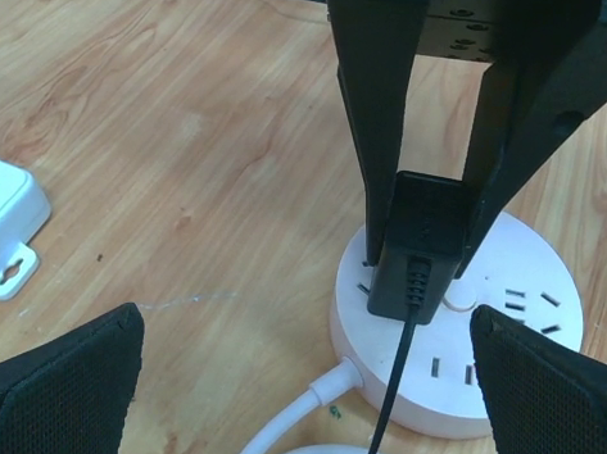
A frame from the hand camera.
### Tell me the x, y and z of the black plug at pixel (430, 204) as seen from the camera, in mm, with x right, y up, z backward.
(42, 14, -187)

